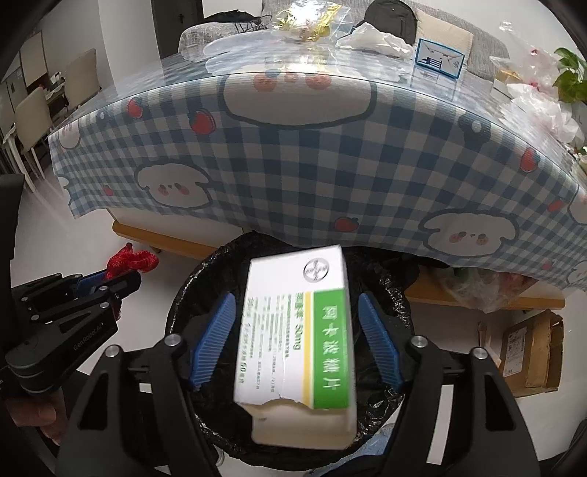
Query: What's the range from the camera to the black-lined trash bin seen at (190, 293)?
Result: 249 mm
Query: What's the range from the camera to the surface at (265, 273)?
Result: 120 mm
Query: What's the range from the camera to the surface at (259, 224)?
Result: 244 mm
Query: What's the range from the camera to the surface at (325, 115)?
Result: 132 mm
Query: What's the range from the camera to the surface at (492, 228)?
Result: 168 mm
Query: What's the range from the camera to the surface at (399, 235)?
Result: 215 mm
